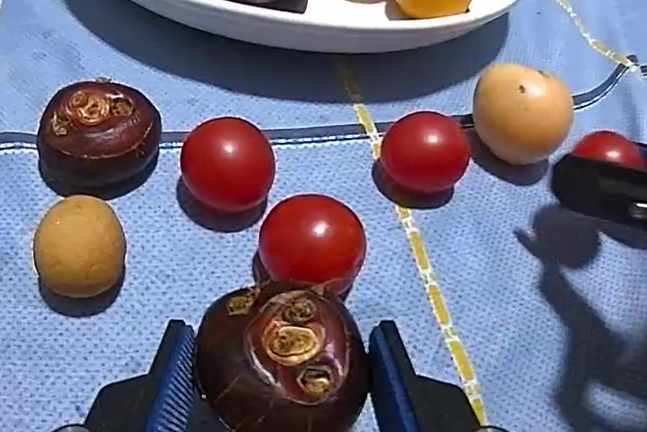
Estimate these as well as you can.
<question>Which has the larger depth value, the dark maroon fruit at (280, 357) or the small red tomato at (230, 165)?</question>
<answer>The small red tomato</answer>
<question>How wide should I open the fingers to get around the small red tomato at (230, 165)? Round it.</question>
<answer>3cm</answer>
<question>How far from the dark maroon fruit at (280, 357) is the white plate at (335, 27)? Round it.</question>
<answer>13cm</answer>
